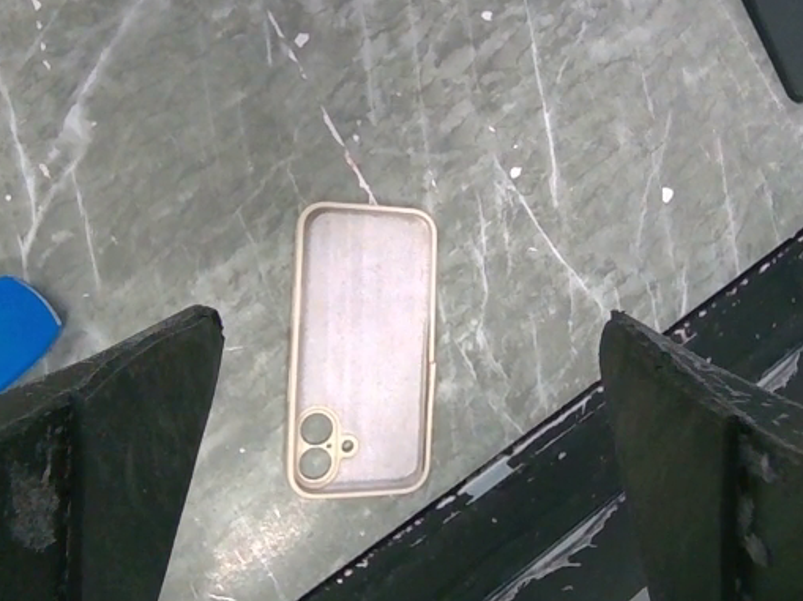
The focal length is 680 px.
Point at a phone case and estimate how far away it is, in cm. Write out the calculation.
Location: (365, 276)
Edge pixels: (355, 495), (370, 207)
Apparent span = √((370 − 355)² + (495 − 207)²) = 288 px
Actual span ≈ 15.3 cm
Depth = focal length × actual span ÷ apparent span = 680 × 15.3 ÷ 288 = 36.1 cm
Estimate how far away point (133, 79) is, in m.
0.340
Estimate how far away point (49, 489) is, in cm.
8.4
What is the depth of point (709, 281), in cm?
44.1
